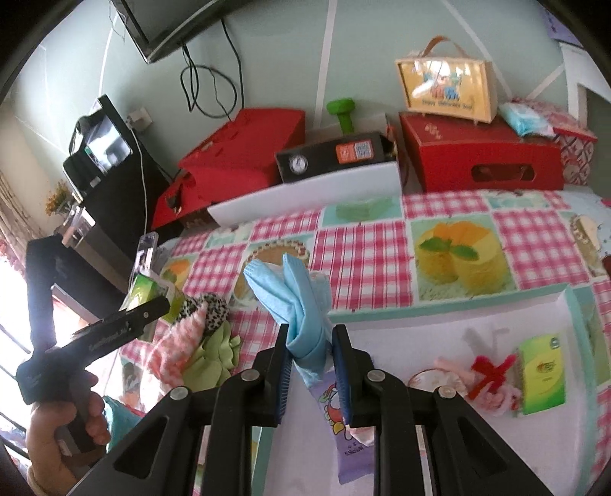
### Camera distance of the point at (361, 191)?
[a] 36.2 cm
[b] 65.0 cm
a

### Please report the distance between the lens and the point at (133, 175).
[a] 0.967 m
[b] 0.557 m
b

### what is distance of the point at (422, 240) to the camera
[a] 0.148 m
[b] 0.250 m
b

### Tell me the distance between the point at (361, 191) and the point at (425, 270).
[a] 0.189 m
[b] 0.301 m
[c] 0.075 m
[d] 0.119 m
a

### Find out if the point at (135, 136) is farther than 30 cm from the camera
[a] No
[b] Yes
b

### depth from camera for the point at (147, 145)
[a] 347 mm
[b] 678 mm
b

